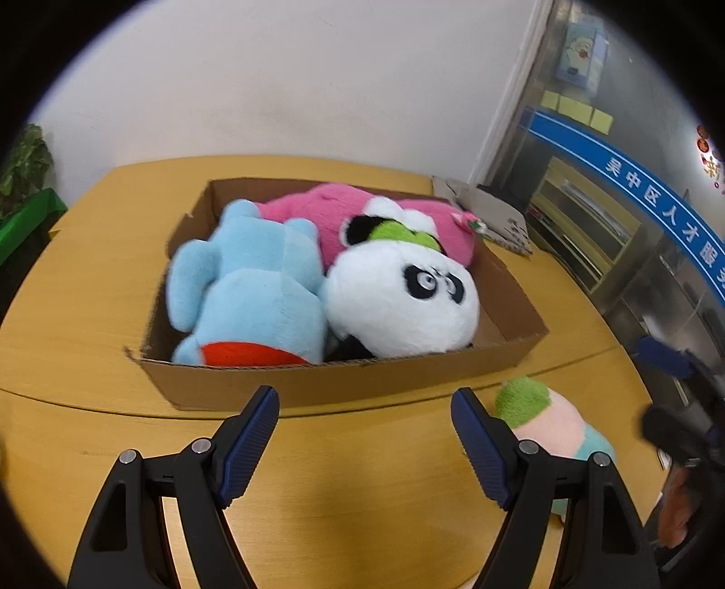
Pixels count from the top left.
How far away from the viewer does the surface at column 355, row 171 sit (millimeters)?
That's 747 mm.
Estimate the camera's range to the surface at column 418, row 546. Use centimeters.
The camera is 18 cm from the surface at column 418, row 546.
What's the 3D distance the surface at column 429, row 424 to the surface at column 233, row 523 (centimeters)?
Somewhere around 22 cm.
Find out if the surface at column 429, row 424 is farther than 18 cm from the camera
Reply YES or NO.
YES.
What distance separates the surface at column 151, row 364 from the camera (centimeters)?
The surface at column 151, row 364 sits about 15 cm away.
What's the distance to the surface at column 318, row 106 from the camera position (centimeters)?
Roughly 64 cm from the viewpoint.
